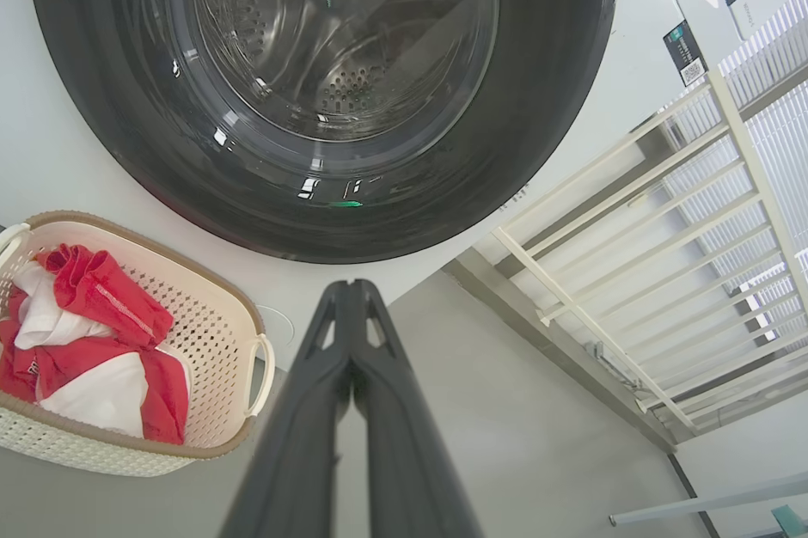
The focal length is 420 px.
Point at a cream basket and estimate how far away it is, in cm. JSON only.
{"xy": [216, 339], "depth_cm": 58.8}
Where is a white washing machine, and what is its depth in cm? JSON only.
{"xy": [284, 89], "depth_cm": 45.5}
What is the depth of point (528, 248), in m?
1.93
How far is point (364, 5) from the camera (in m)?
0.40
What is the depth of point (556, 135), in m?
0.41
